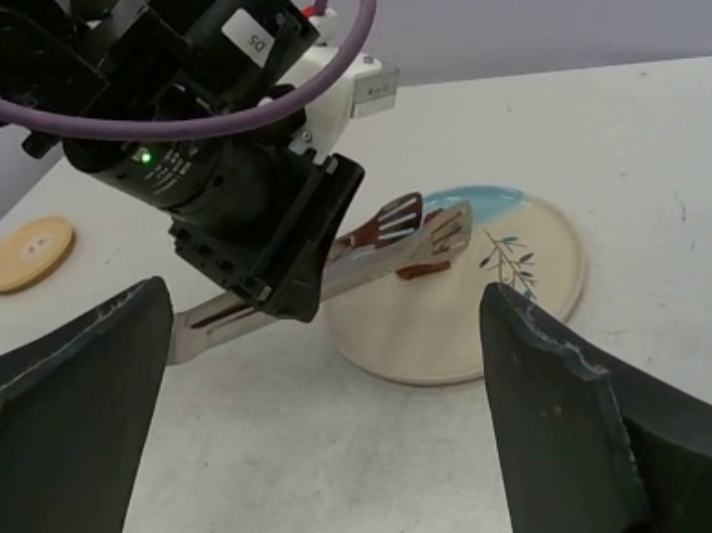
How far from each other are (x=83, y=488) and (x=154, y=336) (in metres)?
0.04

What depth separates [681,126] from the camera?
62.2 cm

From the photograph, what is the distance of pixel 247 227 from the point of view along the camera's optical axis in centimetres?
39.1

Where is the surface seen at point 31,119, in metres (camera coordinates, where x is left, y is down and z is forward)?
(0.124, -0.056, 0.269)

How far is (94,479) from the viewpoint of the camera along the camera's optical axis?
11.0 cm

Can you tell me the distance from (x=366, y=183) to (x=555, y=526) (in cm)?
62.9

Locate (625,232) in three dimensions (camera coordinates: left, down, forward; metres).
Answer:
(-0.209, -0.027, 0.554)

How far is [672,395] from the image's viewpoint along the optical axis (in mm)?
90

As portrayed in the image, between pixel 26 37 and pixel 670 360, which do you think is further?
pixel 670 360

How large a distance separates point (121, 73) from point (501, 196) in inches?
15.46

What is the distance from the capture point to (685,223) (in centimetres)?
54.0

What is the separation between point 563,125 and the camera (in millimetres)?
681

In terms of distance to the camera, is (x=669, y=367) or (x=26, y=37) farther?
(x=669, y=367)

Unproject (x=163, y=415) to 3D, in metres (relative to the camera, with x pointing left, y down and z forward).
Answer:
(0.152, 0.117, 0.572)

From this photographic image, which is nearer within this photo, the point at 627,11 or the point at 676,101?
the point at 676,101

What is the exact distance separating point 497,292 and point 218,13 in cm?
21.6

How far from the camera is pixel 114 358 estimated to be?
117mm

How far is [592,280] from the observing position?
0.53m

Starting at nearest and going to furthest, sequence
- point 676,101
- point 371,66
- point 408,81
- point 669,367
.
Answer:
point 371,66
point 669,367
point 676,101
point 408,81

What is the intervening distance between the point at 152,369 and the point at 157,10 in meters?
0.21

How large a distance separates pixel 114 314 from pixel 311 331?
0.47 m

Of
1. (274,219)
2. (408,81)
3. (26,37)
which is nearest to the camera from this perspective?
(26,37)

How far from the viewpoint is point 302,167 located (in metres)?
0.39
